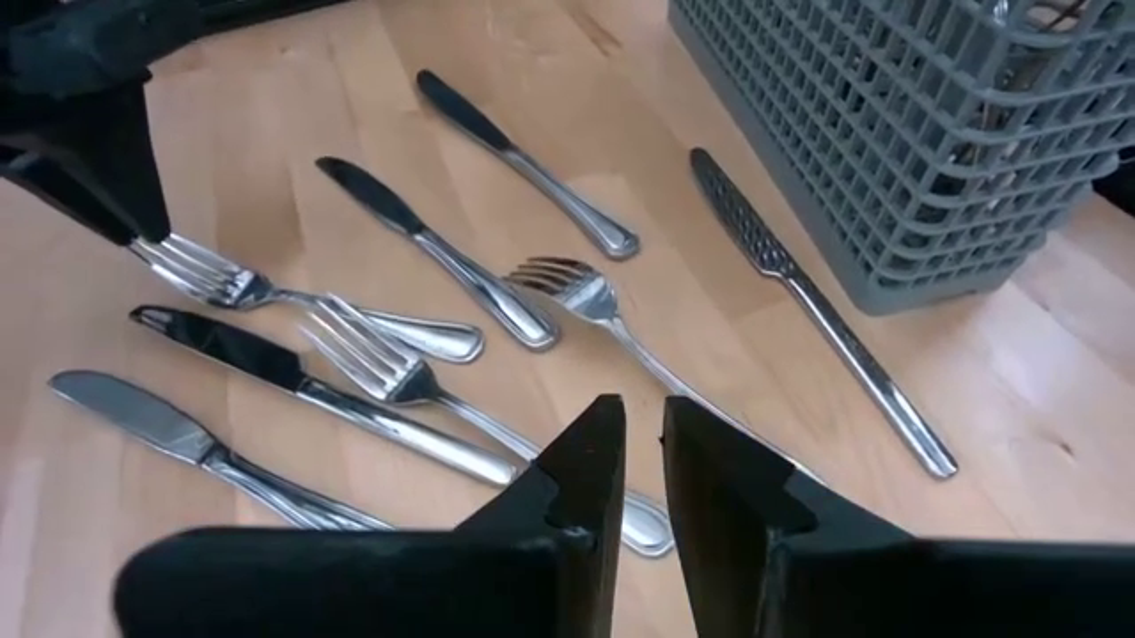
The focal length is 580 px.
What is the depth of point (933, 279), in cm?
25.9
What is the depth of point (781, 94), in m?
0.301
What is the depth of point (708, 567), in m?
0.075
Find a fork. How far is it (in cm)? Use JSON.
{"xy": [380, 364], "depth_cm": 27.5}
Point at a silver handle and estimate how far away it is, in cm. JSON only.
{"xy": [648, 537], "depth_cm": 22.1}
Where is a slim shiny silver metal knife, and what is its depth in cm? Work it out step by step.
Position in the image: (763, 248)
Endpoints: (690, 159), (948, 477)
Size in pixels = √((948 - 690)² + (477 - 159)²) = 409 px
Physical size ≈ 21.3 cm
Distance from the camera = focal length × physical size / size in pixels = 580 × 21.3 / 409 = 30.2 cm
